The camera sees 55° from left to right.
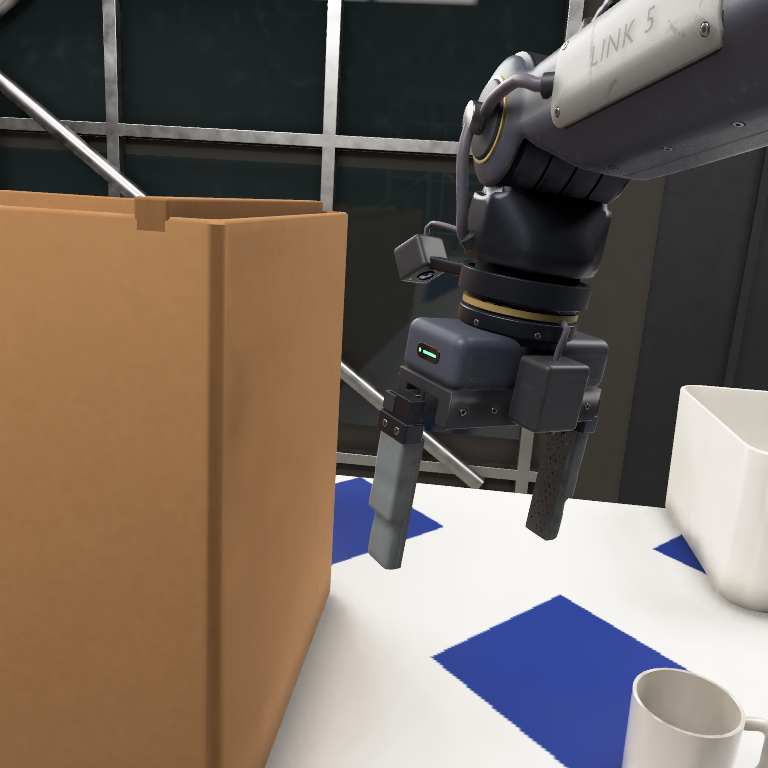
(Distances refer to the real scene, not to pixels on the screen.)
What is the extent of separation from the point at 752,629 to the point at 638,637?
15.2 centimetres

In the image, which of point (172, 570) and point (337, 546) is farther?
point (337, 546)

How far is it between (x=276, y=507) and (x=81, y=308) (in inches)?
9.11

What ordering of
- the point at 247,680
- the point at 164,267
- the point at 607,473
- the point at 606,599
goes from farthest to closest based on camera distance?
the point at 607,473
the point at 606,599
the point at 247,680
the point at 164,267

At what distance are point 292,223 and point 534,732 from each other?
1.685 ft

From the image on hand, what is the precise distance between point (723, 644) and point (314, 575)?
483mm

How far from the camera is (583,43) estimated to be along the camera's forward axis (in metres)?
0.281

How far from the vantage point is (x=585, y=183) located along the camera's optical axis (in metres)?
0.357

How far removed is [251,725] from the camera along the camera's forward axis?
22.00 inches

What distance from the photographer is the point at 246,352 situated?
0.460 meters

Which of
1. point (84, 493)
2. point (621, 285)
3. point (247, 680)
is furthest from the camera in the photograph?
point (621, 285)

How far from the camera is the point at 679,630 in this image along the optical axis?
2.865 ft

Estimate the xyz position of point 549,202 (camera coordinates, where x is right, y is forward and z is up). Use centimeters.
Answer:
(8.2, 36.2, 9.0)

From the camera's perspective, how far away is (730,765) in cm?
57.3

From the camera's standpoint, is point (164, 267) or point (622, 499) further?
point (622, 499)

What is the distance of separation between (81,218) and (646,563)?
89.9 cm

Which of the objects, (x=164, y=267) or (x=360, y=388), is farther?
(x=360, y=388)

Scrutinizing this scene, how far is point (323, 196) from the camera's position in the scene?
2463 millimetres

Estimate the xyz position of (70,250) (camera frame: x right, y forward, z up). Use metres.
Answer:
(-0.175, 0.408, 0.074)

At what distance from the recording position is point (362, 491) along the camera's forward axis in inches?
48.30

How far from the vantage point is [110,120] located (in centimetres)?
248.8

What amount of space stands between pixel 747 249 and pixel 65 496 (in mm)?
2422

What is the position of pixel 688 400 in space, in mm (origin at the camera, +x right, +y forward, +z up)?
(473, 1138, -26)
